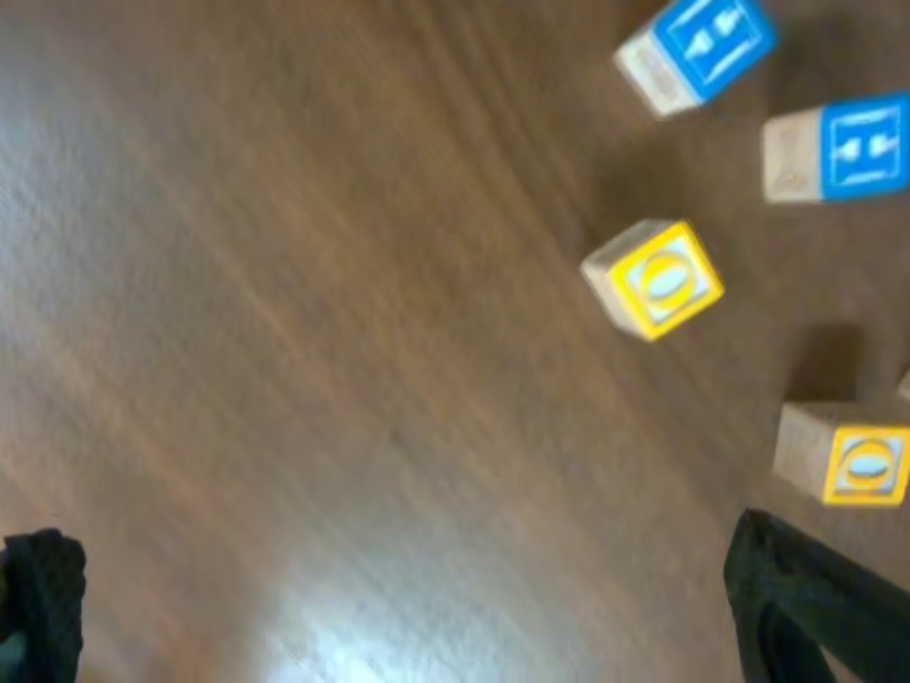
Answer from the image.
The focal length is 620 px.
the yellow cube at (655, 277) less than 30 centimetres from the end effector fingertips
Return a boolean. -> true
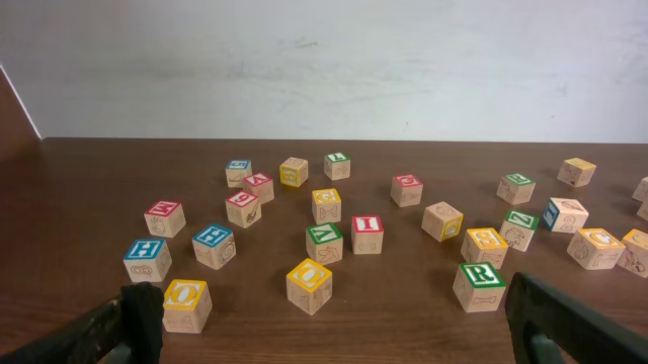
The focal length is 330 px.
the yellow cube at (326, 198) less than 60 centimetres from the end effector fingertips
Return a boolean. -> true
